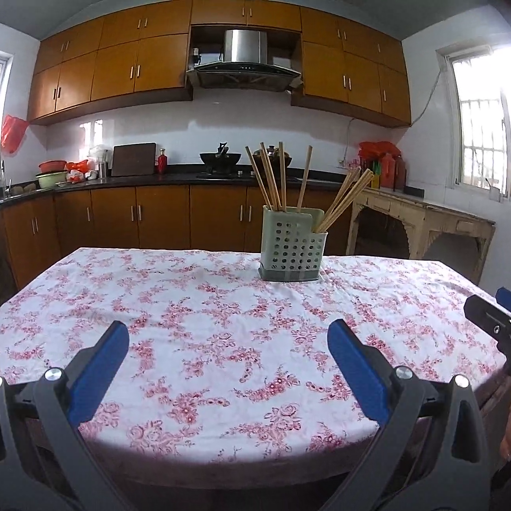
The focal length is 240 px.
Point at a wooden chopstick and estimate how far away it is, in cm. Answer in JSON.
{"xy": [263, 190], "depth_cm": 42.9}
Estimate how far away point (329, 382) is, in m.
0.24
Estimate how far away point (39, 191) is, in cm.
136.4
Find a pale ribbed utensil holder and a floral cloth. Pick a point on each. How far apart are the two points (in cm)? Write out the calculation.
Pale ribbed utensil holder: at (292, 250), depth ≈ 46.5 cm
Floral cloth: at (228, 391), depth ≈ 23.2 cm
Gap across the image ≈ 20.0 cm
Depth gap = 46.5 - 23.2 = 23.3 cm
Total distance = √(gap across the image² + depth gap²) = √(20.0² + 23.3²) = 30.7 cm
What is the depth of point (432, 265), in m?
0.61
